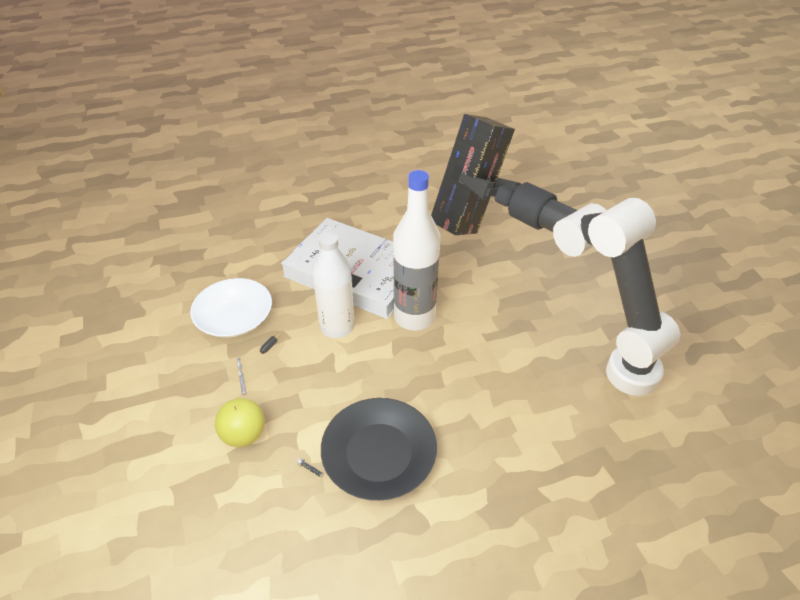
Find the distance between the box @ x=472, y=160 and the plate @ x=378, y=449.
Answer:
about 52.2 cm
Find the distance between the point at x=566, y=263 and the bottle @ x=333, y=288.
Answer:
about 49.5 cm
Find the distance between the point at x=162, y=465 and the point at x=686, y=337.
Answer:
about 89.3 cm
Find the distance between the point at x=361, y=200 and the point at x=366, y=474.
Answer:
about 66.7 cm
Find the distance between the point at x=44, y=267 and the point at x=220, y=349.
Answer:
about 43.9 cm
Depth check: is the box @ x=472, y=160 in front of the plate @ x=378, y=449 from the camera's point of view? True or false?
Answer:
false
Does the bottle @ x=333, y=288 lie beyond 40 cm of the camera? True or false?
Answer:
true
